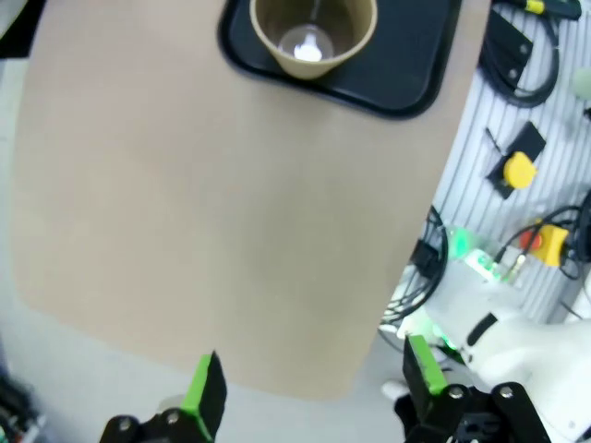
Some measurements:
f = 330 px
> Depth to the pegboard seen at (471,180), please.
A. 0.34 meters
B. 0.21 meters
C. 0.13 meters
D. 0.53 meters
D.
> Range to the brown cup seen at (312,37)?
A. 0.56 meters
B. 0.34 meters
B.
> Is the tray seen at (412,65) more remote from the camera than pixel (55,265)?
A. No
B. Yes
A.
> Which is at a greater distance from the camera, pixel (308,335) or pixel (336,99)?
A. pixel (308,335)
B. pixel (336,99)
A.
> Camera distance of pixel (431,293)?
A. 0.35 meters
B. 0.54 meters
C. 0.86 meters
B.
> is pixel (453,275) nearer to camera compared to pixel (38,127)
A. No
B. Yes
A.
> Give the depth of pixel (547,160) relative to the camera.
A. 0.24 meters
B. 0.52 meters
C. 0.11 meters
B.
